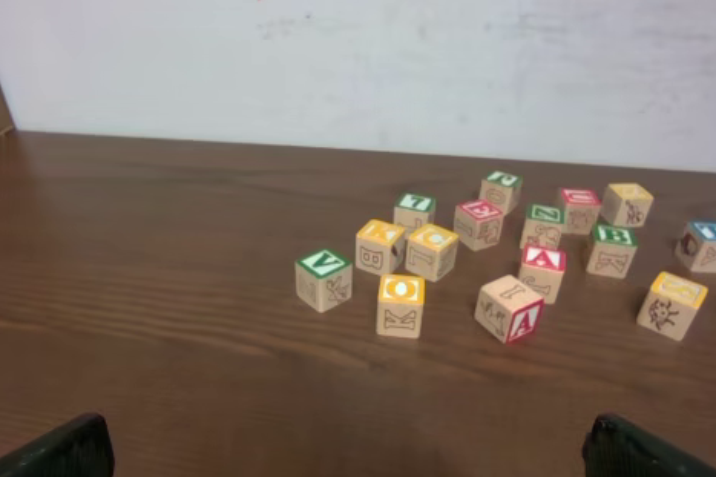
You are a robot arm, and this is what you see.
Trimming the picture from its left side, which would disappear sooner: the blue-lettered cube @ (710, 244) or the yellow-faced cube @ (399, 289)?

the yellow-faced cube

Hauling the blue-lettered cube @ (710, 244) over to the yellow-faced cube @ (399, 289), which side of the blue-lettered cube @ (710, 244) is the trailing side, left or right?

right

